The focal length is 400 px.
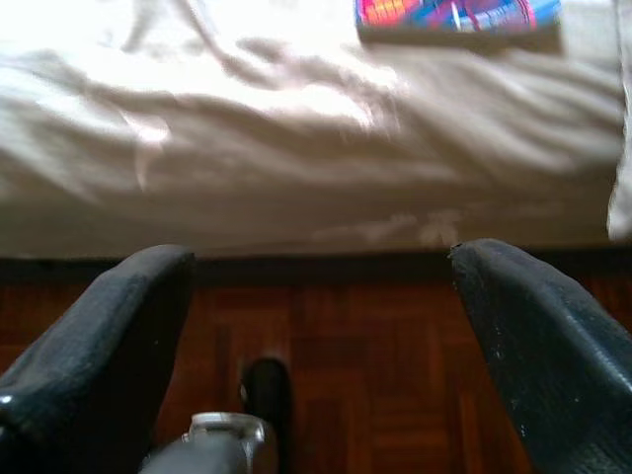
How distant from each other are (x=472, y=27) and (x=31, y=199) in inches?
16.03

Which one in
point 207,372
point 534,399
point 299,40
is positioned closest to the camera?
point 534,399

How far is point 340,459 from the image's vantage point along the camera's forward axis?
68.3 cm

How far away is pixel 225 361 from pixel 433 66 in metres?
0.58

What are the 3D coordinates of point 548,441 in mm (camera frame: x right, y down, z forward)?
(41, 36, 68)

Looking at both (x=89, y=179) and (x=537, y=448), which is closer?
(x=537, y=448)

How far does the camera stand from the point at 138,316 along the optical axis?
0.07 meters

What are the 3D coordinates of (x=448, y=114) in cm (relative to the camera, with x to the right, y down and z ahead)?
(11.2, -10.0, 32.5)

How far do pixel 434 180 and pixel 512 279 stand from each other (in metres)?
0.30

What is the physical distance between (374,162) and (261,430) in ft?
1.01

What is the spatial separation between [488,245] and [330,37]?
27.6cm

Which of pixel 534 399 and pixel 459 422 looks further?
pixel 459 422

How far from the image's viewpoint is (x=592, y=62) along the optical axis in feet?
1.00

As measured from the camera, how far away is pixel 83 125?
31.2 cm

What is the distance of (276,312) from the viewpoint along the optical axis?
714 millimetres

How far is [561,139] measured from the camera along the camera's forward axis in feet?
1.08

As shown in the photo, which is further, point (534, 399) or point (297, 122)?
point (297, 122)

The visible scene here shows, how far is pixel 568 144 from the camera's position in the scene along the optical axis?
32.9cm

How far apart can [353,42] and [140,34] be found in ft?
0.56

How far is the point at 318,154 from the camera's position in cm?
34.1

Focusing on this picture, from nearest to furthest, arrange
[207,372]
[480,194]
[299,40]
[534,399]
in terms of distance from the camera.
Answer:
[534,399], [299,40], [480,194], [207,372]

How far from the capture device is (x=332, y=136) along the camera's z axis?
1.088 ft

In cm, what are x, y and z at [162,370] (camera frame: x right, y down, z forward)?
(-3.1, 2.8, 8.1)
